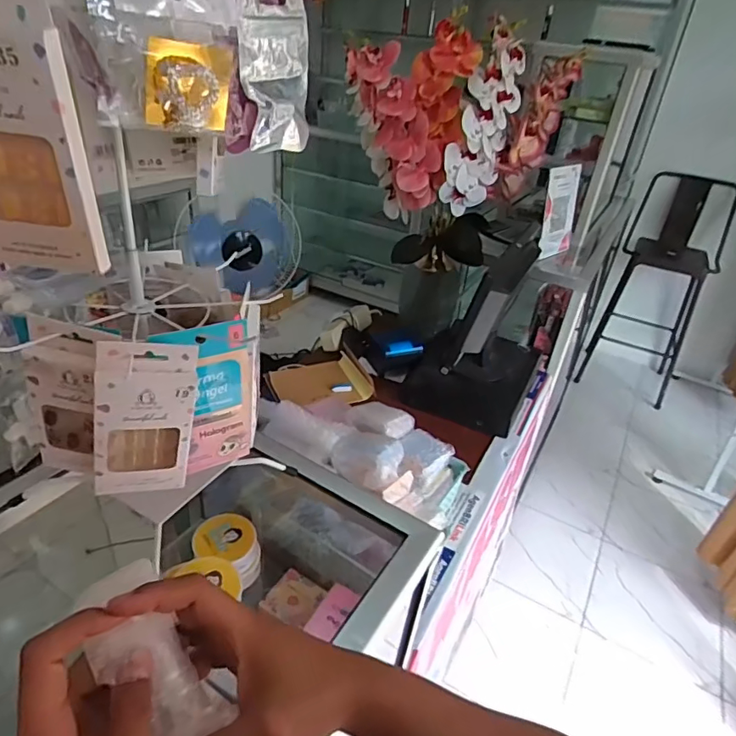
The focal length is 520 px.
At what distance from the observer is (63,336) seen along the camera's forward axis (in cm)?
37.4

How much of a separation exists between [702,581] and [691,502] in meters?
0.398

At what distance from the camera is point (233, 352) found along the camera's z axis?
0.427 metres

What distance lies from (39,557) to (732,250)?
2.864 meters

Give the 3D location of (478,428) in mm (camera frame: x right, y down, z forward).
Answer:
(223, 122, 1038)

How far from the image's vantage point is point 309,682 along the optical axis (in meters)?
0.312

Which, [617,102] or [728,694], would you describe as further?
[728,694]

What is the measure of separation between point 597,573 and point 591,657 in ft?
0.888

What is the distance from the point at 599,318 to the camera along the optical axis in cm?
255.9

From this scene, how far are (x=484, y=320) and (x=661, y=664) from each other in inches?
50.98

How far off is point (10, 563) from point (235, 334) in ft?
5.011

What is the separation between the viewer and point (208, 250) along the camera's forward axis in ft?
5.111

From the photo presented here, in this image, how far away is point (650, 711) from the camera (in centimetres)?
144.5

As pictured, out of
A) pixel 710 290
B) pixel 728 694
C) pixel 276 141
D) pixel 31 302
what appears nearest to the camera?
pixel 276 141

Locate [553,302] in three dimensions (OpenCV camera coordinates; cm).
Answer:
(45.6, -16.2, 126.9)

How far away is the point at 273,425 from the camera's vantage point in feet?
2.484

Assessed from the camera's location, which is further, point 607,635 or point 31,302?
point 607,635

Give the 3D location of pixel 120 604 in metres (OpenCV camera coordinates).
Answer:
(-0.136, 0.130, 0.284)

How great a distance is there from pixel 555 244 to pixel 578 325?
1463mm

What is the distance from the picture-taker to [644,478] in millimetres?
2078

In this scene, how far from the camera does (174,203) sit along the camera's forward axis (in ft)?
6.640

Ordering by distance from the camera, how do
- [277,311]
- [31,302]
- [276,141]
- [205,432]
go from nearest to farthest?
[276,141]
[31,302]
[205,432]
[277,311]

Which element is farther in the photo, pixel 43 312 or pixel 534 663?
pixel 534 663
